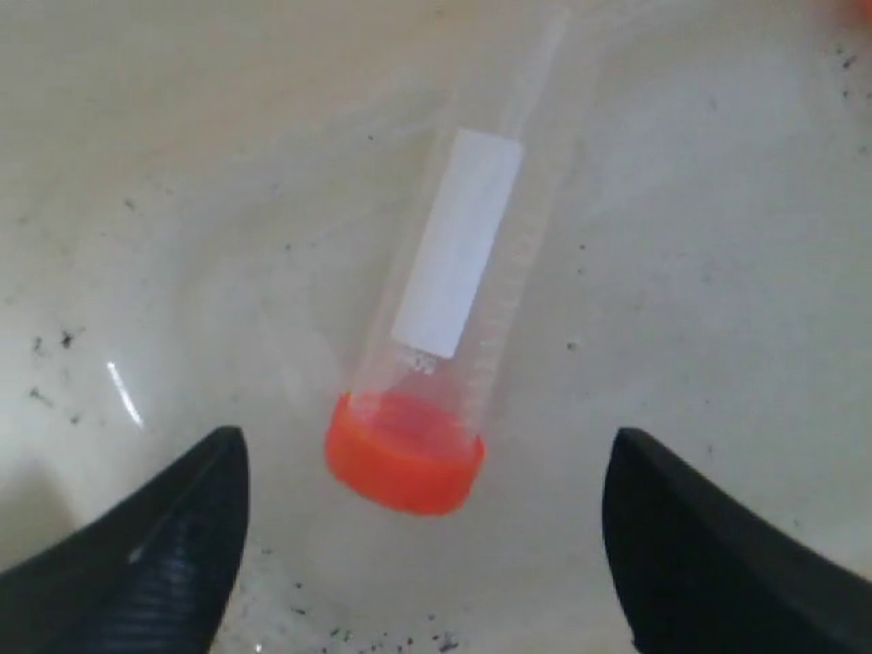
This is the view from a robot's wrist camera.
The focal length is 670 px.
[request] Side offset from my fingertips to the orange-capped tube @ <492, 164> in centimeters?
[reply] Right by 1.4 centimetres
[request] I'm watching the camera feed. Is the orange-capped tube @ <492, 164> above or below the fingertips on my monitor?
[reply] Above
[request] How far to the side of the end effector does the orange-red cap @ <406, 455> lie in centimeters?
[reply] Left by 0.5 centimetres
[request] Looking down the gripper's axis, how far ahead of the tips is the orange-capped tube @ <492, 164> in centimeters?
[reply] 5.1 centimetres
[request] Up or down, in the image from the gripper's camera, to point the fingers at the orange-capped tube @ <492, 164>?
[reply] Up
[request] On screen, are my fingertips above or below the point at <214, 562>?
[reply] Above
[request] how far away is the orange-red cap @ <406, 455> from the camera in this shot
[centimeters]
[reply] 13.4 centimetres
